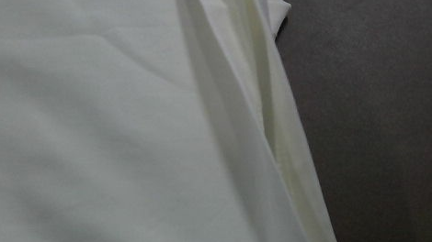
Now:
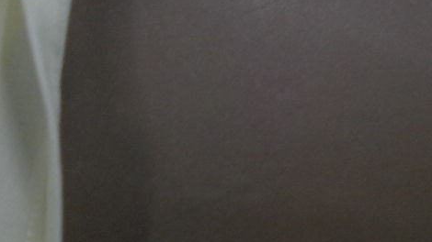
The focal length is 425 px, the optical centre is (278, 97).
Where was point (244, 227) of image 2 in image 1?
out of view
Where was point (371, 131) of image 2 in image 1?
out of view
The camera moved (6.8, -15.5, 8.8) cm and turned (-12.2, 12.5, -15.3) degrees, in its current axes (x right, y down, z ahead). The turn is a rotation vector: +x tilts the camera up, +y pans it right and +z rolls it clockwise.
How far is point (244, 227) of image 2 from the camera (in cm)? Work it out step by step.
Same point in image 1: out of view, so can't triangulate
Depth: about 17.0 cm
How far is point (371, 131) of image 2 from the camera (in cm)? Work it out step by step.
Same point in image 1: out of view, so can't triangulate
Depth: about 19.7 cm
